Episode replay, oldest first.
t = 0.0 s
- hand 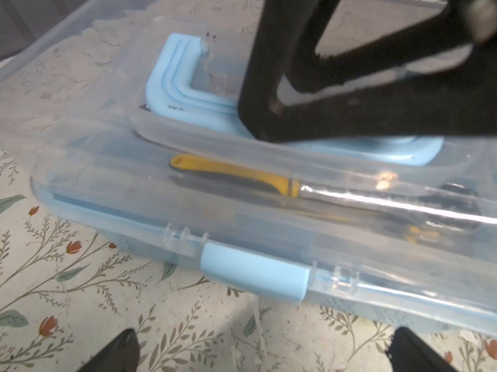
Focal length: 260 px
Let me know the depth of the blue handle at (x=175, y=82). 111 mm
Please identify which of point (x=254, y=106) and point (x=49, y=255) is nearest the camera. point (x=254, y=106)
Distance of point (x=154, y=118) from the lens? 107 mm
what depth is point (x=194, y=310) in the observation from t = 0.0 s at 180 mm
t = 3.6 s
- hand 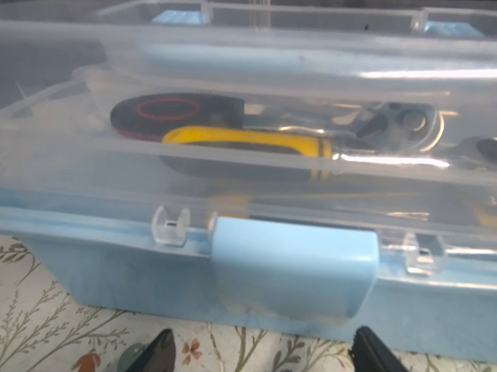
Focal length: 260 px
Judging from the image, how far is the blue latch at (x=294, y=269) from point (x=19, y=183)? 102 mm
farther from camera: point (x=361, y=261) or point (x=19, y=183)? point (x=19, y=183)
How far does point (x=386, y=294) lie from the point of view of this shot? 88 mm
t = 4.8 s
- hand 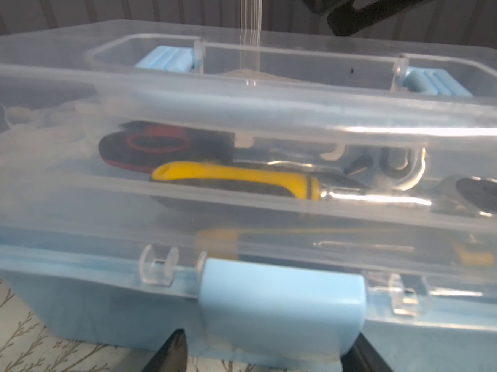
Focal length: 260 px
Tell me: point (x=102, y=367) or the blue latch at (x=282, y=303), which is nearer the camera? the blue latch at (x=282, y=303)
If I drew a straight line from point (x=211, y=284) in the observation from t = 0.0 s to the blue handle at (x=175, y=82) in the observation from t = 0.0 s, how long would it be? 134 mm
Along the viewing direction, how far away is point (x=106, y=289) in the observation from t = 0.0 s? 192 mm
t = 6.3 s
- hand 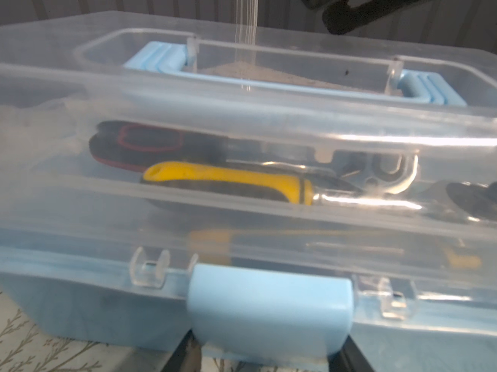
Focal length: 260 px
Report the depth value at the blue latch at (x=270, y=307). 66 mm
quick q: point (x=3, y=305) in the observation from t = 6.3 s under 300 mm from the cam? yes
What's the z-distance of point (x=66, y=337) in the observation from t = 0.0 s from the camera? 177 mm
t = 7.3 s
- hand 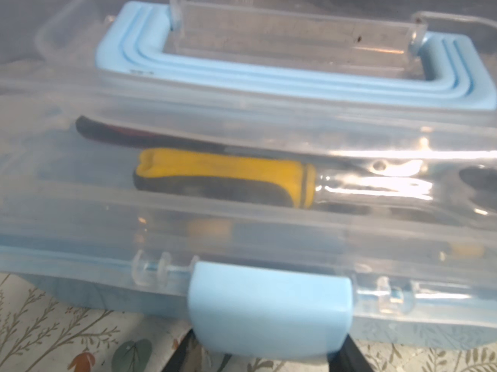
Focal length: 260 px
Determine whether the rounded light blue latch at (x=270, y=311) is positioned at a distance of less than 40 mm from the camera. no
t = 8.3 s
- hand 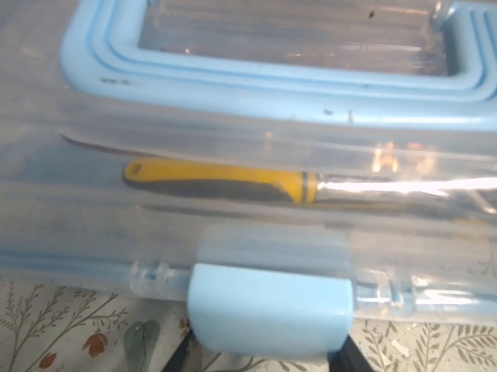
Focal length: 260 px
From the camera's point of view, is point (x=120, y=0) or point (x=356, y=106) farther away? point (x=120, y=0)
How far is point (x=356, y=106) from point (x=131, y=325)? 159 mm
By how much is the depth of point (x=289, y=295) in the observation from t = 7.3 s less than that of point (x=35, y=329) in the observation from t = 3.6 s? 79 mm
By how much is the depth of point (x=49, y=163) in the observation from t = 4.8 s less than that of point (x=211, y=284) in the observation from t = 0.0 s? 104 mm
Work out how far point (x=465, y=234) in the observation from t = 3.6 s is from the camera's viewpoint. 74 mm
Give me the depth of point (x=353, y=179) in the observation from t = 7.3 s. 76 mm
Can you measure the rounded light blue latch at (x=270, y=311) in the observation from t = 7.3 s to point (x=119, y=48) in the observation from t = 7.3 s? 85 mm
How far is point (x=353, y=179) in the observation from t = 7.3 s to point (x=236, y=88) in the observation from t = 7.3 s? 43 mm
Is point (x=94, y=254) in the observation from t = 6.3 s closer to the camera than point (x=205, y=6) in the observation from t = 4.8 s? yes
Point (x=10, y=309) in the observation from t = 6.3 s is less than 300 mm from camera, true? yes
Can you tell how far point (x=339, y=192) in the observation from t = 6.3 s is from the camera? 81 mm
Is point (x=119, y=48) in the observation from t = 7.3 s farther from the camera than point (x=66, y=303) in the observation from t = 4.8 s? no
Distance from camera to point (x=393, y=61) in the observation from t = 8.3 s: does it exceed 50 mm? yes
